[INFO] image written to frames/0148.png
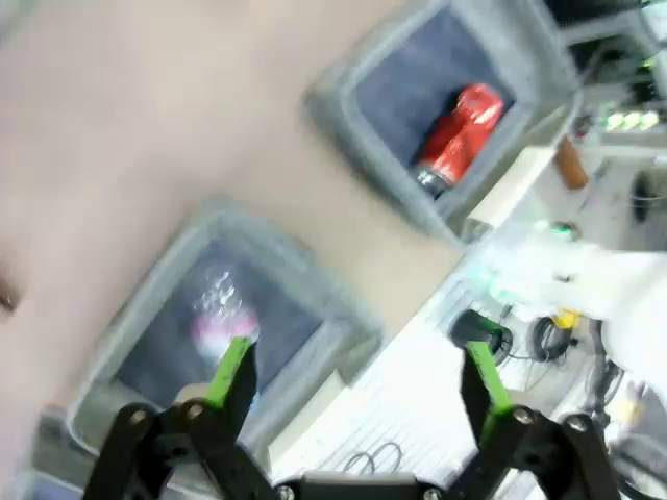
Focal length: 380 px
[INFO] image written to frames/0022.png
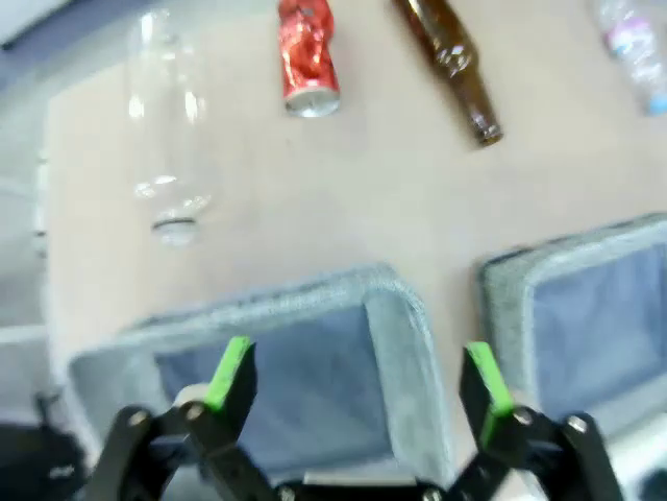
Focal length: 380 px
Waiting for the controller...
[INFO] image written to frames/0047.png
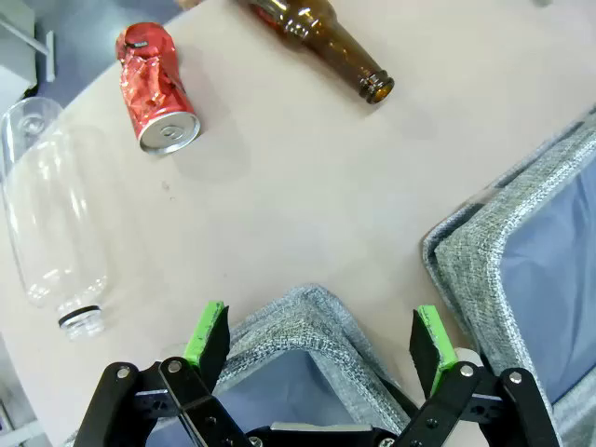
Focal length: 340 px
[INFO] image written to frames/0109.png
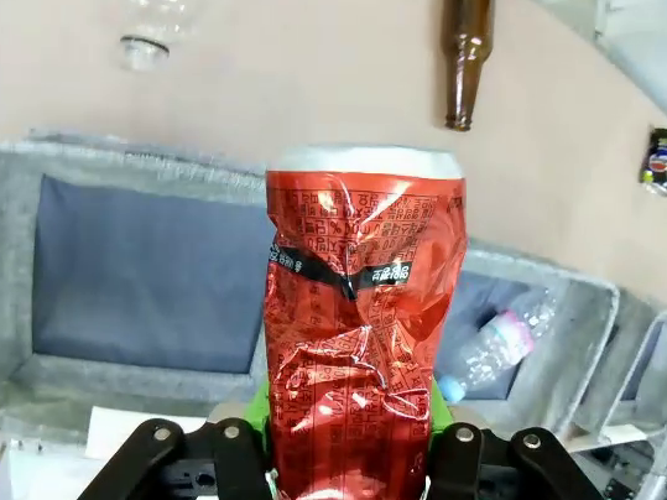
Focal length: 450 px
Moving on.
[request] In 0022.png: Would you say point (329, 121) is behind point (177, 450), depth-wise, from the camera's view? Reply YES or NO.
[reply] YES
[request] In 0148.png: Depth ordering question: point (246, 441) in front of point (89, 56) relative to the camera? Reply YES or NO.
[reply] NO
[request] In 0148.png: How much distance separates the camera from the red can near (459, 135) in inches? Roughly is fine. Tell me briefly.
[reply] Roughly 15 inches from the viewpoint.
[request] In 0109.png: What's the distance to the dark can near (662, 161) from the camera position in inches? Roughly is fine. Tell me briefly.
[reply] About 22 inches from the camera.
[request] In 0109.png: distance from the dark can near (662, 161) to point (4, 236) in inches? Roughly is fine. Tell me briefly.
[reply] About 33 inches, straight-line.
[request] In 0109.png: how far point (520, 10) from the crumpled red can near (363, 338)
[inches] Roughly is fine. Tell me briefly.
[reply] Approximately 20 inches.
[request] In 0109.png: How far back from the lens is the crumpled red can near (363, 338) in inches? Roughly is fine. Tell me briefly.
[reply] The camera is 4 inches from the crumpled red can near (363, 338).
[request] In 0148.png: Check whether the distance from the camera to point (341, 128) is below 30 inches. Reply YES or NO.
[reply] YES
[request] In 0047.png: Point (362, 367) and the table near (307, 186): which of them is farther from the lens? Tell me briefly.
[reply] The more distant is the table near (307, 186).
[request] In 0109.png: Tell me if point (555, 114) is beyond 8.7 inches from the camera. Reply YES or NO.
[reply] YES
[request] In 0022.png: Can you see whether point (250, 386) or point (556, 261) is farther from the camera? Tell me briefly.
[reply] I'd go with point (556, 261).
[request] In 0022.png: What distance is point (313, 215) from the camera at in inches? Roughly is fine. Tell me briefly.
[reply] That's 14 inches.
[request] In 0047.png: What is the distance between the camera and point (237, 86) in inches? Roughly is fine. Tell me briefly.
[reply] 11 inches from the camera.
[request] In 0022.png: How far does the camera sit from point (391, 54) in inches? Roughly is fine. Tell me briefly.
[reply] It's roughly 14 inches from the lens.
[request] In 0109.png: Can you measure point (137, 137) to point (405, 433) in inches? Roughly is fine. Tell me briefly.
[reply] Around 13 inches, point to point.
